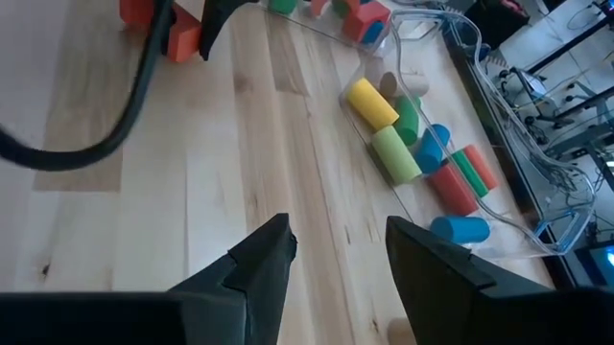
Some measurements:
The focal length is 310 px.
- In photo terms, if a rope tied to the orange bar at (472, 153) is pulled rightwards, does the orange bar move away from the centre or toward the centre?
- away from the centre
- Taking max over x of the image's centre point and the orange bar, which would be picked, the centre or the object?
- the object
